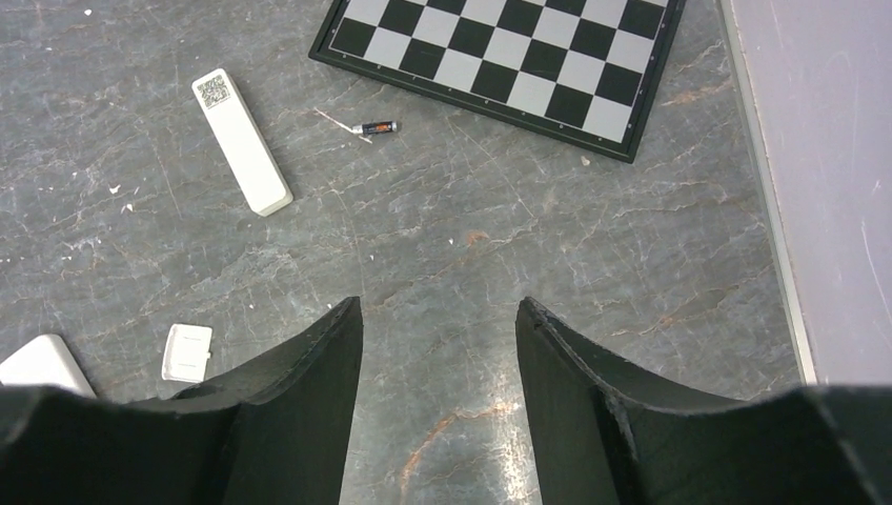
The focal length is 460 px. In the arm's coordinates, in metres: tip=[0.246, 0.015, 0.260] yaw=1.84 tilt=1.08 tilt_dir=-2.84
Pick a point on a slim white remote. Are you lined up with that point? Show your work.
Slim white remote: at (246, 152)
Going straight down, the gripper lands at: (459, 329)
Offset right in the image ≈ -0.193 m
Offset up in the image ≈ 0.159 m
Image right, in the arm's axes = (cos(yaw), sin(yaw)) = (cos(1.84), sin(1.84)) = (-0.266, 0.964)
Image up, in the arm's axes = (-sin(yaw), cos(yaw)) = (-0.964, -0.266)
Move = offset right × image right + offset up × image up = -0.193 × (-0.266, 0.964) + 0.159 × (-0.964, -0.266) = (-0.102, -0.228) m
Target = tip + move = (0.246, 0.015) + (-0.102, -0.228) = (0.144, -0.213) m
Distance to move = √((-0.102)² + (-0.228)²) = 0.250 m
Lined up (within 0.02 m)? 0.250 ≥ 0.02, so no
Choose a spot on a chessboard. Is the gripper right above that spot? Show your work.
Chessboard: at (546, 63)
Going straight down, the gripper lands at: (459, 329)
Offset right in the image ≈ 0.082 m
Offset up in the image ≈ 0.239 m
Image right, in the arm's axes = (cos(yaw), sin(yaw)) = (cos(1.84), sin(1.84)) = (-0.266, 0.964)
Image up, in the arm's axes = (-sin(yaw), cos(yaw)) = (-0.964, -0.266)
Move = offset right × image right + offset up × image up = 0.082 × (-0.266, 0.964) + 0.239 × (-0.964, -0.266) = (-0.252, 0.015) m
Target = tip + move = (0.246, 0.015) + (-0.252, 0.015) = (-0.006, 0.030) m
Distance to move = √((-0.252)² + 0.015²) = 0.252 m
Lined up (within 0.02 m)? 0.252 ≥ 0.02, so no
